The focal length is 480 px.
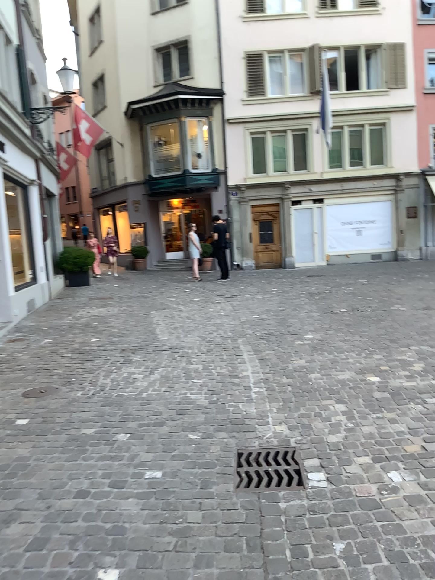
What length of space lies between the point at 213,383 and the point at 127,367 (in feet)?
3.36

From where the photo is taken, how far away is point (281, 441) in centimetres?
308

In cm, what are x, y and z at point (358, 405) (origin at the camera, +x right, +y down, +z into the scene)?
(103, 89, 352)

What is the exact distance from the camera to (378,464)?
265cm

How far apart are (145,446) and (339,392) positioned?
1.64 m

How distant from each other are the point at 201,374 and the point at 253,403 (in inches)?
36.6

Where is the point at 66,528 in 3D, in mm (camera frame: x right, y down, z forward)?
(-699, 1132, 2238)

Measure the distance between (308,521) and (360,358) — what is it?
2.74 m

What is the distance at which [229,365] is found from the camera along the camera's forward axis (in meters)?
4.87

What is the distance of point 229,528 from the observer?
219cm

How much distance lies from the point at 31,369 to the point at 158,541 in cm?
321

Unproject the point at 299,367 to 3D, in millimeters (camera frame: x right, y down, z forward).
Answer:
(791, 800, 4633)

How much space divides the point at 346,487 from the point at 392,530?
15.4 inches

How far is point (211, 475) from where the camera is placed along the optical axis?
269cm

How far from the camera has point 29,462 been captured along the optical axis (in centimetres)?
290

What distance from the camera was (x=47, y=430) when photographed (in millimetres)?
3365

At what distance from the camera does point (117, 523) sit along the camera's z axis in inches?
88.8

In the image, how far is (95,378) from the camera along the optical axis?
453cm
